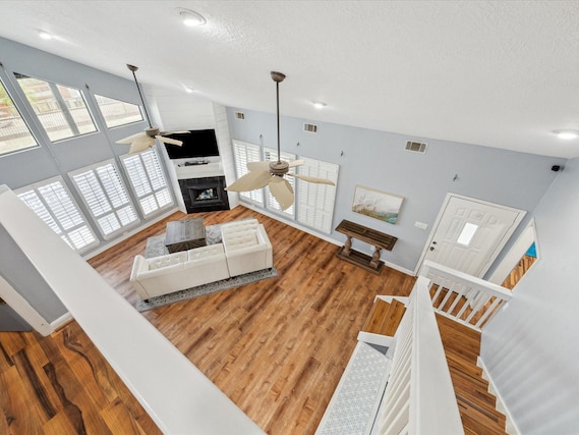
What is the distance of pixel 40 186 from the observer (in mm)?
4200

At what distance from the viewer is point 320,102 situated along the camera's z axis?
9.20ft

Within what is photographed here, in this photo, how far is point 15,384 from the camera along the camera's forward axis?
3.89 ft

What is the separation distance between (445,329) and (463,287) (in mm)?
588

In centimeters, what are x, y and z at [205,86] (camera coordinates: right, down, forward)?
(-129, -198, 347)

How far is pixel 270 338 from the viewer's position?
3.81 meters

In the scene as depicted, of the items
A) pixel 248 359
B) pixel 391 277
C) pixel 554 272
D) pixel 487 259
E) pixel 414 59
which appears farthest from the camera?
pixel 391 277

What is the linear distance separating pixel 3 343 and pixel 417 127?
4.35m

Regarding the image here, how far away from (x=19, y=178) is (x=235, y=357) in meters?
4.94

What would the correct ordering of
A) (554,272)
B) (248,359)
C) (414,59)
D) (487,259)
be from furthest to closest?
1. (487,259)
2. (248,359)
3. (554,272)
4. (414,59)

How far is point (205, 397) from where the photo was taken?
47cm

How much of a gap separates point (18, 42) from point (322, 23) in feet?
18.2

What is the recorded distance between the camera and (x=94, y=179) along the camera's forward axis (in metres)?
4.92

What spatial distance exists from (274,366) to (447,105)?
3746mm

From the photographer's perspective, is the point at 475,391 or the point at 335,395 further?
the point at 335,395

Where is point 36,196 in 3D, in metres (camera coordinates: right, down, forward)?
(-4.85, -0.41, 4.18)

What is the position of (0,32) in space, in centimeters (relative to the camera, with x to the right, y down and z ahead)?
(-416, -266, 311)

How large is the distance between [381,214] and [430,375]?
4.08 metres

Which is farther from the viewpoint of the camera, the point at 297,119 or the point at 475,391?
the point at 297,119

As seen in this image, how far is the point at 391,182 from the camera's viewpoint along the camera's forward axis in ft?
14.9

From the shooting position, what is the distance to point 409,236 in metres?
4.77

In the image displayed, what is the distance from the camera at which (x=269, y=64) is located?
181 cm

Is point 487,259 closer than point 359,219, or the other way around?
point 487,259
